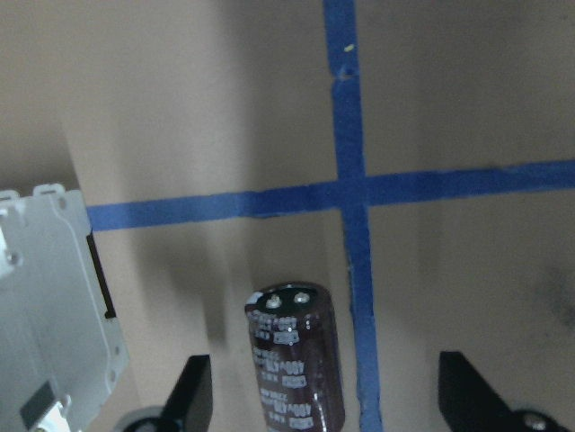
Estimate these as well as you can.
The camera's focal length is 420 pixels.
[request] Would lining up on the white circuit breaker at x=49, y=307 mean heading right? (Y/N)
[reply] N
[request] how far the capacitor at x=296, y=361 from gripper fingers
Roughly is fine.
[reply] 0.03 metres
